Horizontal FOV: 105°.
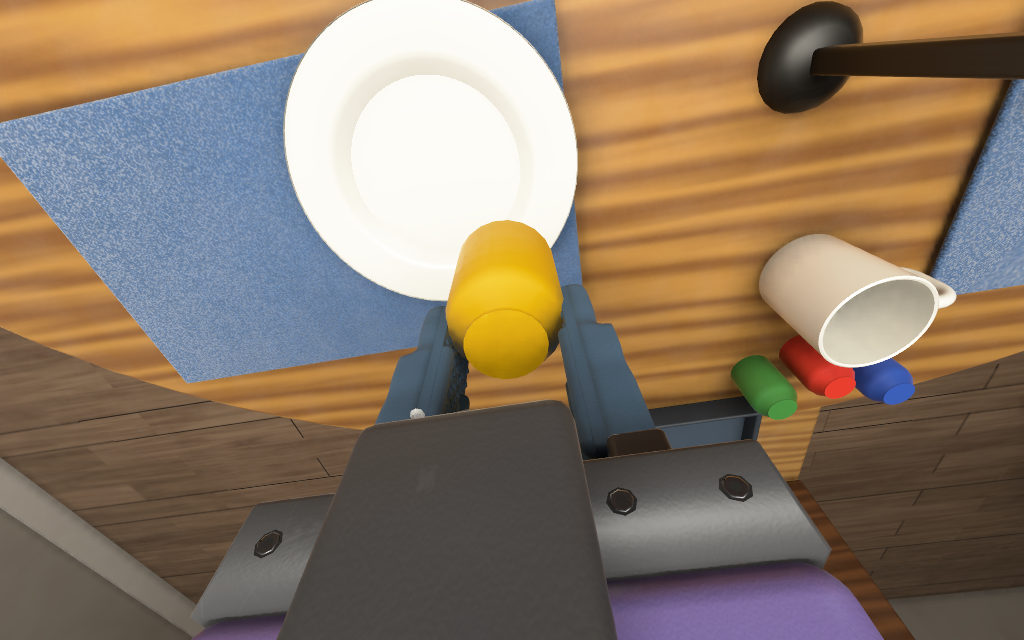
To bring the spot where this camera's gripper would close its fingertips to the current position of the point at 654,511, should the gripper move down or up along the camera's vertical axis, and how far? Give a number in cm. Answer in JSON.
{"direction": "down", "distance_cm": 2.8}

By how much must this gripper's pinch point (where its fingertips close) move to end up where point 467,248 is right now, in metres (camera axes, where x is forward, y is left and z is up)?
(0.002, 0.017, 0.031)

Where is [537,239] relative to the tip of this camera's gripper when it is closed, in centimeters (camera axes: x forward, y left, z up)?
(0.5, -1.1, 3.5)

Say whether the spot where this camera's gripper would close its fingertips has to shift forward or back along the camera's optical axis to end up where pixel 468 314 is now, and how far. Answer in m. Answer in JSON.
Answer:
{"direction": "back", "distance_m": 0.030}

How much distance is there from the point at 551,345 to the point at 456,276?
43mm

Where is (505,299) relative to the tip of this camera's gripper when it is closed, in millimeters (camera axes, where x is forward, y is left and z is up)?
(-33, 1, 9)

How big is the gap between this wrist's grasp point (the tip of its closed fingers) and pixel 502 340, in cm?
3.0

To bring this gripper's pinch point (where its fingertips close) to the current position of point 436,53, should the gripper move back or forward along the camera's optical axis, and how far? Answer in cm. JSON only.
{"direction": "forward", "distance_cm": 10.7}

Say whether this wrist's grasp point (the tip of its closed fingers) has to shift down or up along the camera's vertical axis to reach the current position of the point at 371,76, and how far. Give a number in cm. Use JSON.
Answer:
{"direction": "up", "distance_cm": 17.0}

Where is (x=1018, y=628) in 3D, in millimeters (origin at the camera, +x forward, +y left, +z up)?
(2291, -2926, -1782)

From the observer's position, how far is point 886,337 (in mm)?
331

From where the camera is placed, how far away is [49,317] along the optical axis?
401 mm

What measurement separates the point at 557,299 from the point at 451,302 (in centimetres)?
3.6

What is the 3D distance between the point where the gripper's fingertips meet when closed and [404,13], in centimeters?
22.8

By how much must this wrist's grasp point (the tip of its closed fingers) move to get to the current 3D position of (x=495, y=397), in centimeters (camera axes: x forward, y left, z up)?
(31.0, 1.9, -8.9)

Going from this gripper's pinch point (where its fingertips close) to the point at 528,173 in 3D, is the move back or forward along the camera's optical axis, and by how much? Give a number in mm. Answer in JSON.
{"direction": "forward", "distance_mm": 153}

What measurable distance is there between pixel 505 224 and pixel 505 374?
0.066 metres

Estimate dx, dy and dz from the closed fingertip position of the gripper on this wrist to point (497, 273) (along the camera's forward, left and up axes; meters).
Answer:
(-0.029, 0.004, 0.017)

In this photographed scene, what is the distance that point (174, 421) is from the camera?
1578 mm

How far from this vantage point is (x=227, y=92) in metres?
0.288
